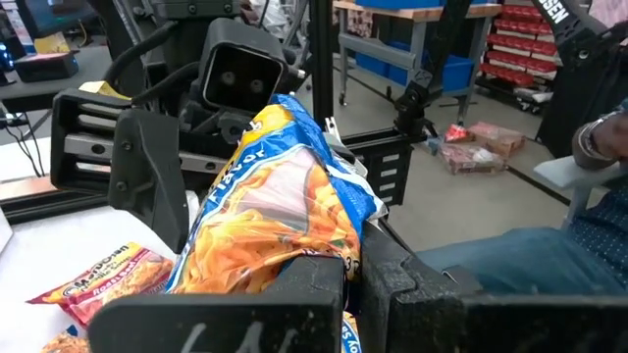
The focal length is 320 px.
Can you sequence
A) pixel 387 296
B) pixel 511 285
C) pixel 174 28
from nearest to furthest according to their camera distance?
pixel 387 296 → pixel 174 28 → pixel 511 285

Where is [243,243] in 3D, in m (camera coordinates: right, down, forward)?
(-0.019, 0.017, 0.085)

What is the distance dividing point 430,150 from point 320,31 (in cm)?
206.9

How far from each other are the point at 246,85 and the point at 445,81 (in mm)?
2451

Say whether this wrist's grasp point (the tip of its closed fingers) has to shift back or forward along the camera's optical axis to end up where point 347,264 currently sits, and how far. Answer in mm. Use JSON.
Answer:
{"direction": "back", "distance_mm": 28}

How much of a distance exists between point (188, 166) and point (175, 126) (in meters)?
0.033

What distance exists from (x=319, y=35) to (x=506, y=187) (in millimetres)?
1898

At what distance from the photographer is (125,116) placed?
158 millimetres

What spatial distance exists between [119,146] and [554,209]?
2.218 meters

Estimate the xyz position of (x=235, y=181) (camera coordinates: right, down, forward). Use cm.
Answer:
(-2.6, 0.1, 10.1)

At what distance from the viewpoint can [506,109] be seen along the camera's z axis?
3.050m

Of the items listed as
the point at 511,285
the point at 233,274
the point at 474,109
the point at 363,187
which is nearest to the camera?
the point at 233,274

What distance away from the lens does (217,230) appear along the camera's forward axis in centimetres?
9.0

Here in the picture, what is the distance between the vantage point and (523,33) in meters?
3.076

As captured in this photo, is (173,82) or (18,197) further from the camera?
(18,197)

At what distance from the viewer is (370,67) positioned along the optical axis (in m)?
3.279

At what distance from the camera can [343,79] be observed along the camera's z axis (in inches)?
137.27

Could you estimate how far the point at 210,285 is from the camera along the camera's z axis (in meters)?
0.087

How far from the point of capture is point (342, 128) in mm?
2891

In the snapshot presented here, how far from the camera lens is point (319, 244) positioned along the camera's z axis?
82 millimetres

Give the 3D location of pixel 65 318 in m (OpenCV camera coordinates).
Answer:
(-0.323, 0.178, 0.404)

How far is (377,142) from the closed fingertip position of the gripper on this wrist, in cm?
68.6

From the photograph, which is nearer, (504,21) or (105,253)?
(105,253)

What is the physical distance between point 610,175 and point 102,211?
97.4 centimetres

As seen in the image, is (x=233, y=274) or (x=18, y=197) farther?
(x=18, y=197)

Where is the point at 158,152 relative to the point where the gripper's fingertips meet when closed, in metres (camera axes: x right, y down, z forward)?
(-0.089, -0.033, 0.048)

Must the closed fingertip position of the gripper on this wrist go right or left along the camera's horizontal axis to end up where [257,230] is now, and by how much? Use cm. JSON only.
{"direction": "left", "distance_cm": 2.6}
